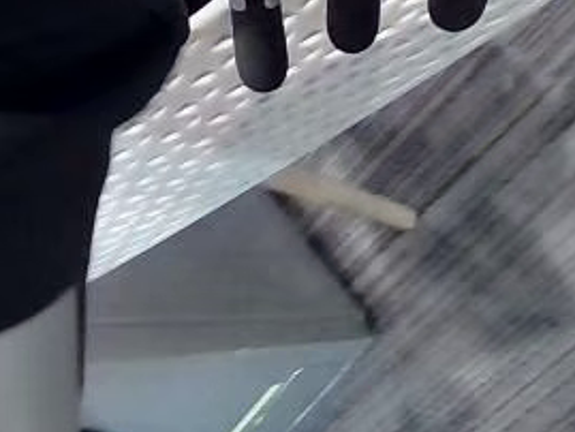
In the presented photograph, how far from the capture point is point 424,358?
74.8cm

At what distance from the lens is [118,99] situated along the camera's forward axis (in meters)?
0.066

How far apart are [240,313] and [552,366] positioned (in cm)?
31.1

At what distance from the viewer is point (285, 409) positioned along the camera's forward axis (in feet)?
2.527

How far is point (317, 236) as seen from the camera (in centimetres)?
79.0

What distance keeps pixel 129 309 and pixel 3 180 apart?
446 millimetres

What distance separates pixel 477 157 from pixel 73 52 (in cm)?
67.9

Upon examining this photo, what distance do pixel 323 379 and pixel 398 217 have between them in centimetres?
19.9

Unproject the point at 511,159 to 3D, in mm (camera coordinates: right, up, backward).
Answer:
(222, 58, -689)

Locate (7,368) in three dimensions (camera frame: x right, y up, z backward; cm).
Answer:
(-3.4, -1.8, -8.2)

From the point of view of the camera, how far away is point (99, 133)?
0.068 meters

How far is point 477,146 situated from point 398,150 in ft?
0.269

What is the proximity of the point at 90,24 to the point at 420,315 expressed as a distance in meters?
0.715

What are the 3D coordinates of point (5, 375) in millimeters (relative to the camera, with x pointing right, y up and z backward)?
(-34, -19, -82)

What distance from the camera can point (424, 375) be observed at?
750 millimetres

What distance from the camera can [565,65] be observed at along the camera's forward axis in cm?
65.8

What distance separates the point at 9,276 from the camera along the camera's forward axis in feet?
0.239

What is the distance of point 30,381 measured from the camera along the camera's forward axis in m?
0.086
